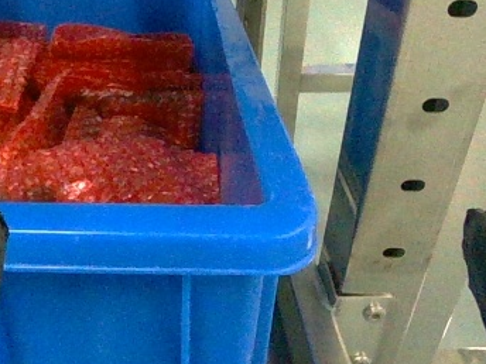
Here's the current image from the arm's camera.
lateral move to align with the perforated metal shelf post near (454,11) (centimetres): right: 10.7
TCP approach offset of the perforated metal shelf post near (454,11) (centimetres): 15.7
